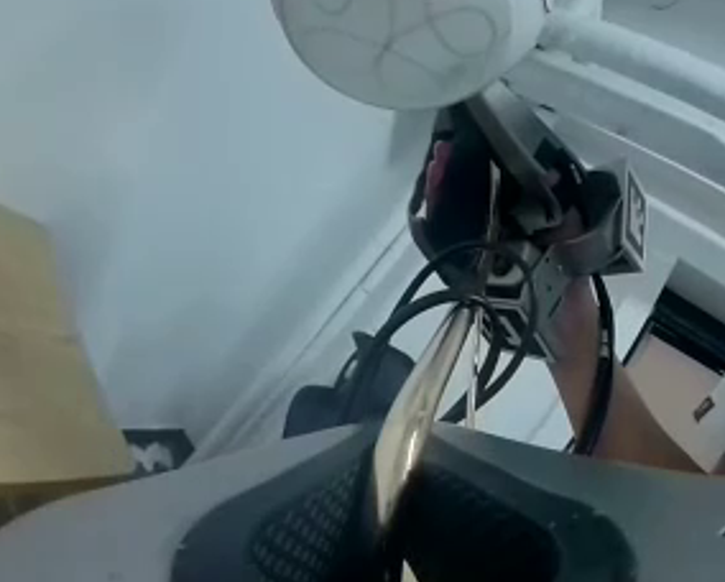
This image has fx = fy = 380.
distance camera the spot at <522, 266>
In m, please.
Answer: 0.221 m
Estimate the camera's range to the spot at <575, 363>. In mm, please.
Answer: 248 mm
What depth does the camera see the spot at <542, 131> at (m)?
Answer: 0.205 m
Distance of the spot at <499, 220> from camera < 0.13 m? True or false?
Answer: false
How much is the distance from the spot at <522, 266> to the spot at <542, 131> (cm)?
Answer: 8.3 cm
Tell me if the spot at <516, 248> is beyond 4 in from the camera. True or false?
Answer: true
